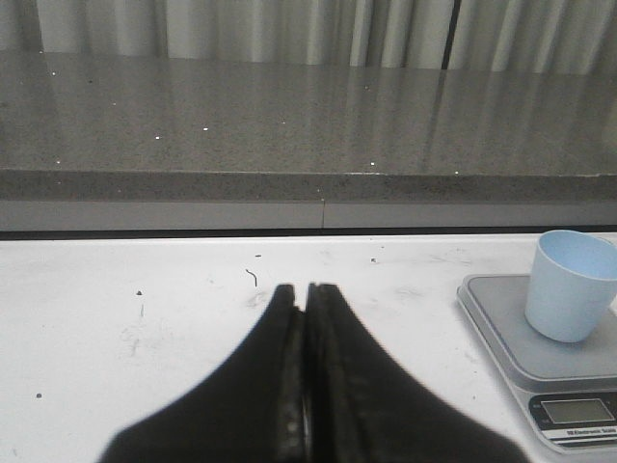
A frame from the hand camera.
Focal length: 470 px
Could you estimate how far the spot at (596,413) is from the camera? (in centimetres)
The camera is 38.9 centimetres from the spot at (596,413).

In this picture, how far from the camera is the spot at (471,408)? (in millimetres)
About 413 millimetres from the camera.

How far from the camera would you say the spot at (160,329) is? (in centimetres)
47.2 centimetres, roughly.

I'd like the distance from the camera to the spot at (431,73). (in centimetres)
The depth is 110.0 centimetres.

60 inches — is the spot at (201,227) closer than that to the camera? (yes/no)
Yes.

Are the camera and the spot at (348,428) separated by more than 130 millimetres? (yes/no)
No.

